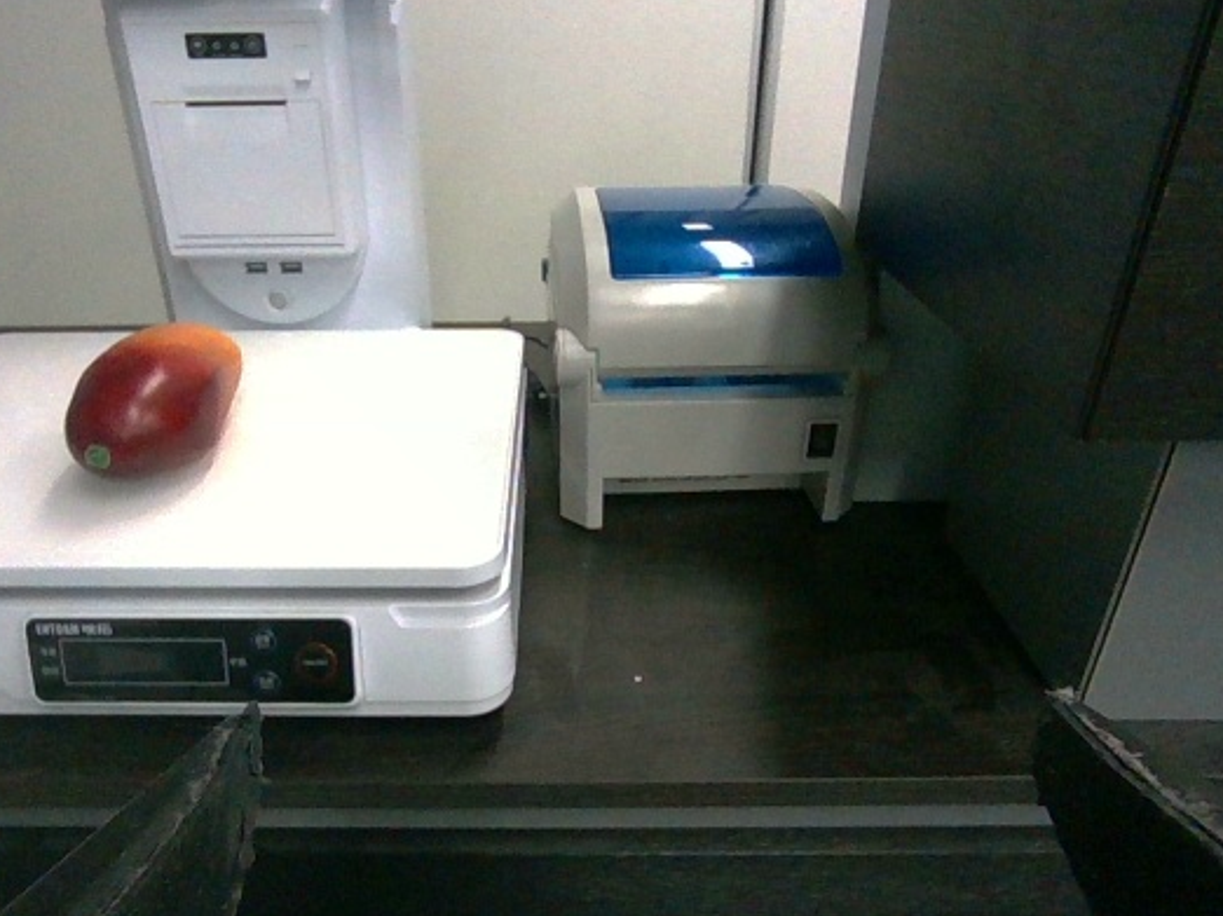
A grasp on the mango at pixel x=151, y=399 requires a jaw opening of about 7 centimeters.
